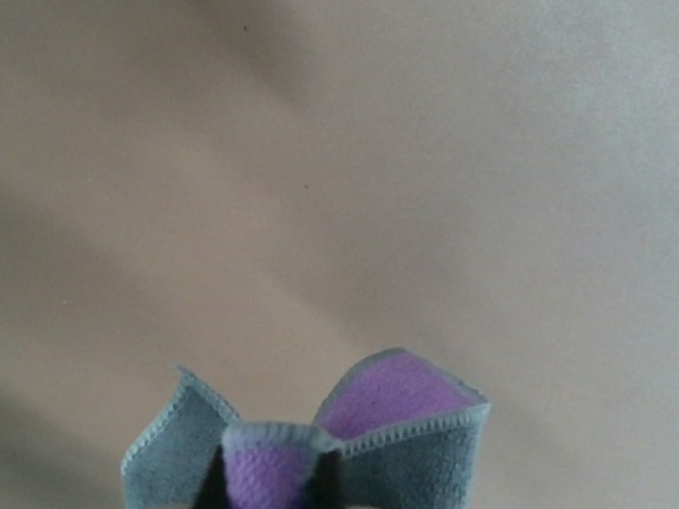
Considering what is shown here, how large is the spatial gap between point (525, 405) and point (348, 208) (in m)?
0.27

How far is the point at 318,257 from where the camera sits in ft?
1.48

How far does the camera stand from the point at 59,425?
0.60 meters

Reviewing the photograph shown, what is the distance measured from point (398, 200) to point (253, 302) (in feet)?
0.48

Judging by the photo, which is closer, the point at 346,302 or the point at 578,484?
the point at 346,302

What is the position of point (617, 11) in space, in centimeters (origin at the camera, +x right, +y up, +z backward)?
(14.7, 12.8, -33.3)

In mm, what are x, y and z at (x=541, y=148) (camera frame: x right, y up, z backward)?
(125, 66, -388)

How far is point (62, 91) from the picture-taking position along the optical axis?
0.37m

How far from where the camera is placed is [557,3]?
1.086ft

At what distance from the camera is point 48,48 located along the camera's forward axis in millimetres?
350

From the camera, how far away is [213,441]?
0.19 m

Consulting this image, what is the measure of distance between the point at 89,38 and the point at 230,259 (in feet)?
0.58

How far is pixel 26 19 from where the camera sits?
33.9cm

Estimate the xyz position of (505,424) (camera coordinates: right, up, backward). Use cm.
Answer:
(15.6, -16.0, -58.0)

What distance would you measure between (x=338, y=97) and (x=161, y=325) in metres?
0.25

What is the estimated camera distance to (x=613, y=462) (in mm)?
620

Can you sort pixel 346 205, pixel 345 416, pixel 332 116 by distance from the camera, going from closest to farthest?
pixel 345 416, pixel 332 116, pixel 346 205

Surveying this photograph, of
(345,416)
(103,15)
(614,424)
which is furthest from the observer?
(614,424)

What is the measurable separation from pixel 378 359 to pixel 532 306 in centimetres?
27.7

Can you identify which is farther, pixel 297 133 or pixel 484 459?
pixel 484 459

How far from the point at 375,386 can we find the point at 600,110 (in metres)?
0.25

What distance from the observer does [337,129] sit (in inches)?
15.02

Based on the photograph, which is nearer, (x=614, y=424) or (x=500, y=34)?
(x=500, y=34)
